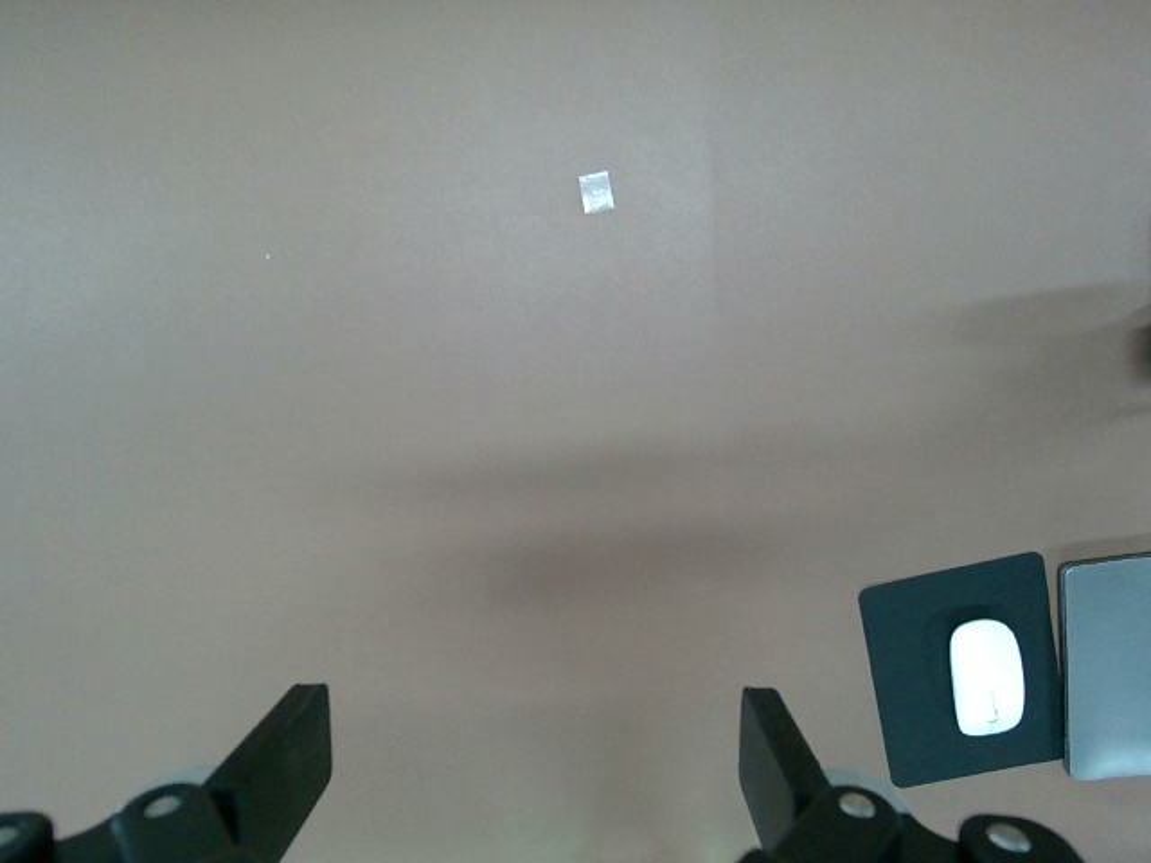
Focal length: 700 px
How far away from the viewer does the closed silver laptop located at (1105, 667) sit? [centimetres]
61.2 centimetres.

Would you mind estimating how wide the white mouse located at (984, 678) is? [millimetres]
60 millimetres.

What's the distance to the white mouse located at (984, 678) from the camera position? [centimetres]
61.0 centimetres.

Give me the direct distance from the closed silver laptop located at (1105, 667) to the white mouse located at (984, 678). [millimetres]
108 millimetres.

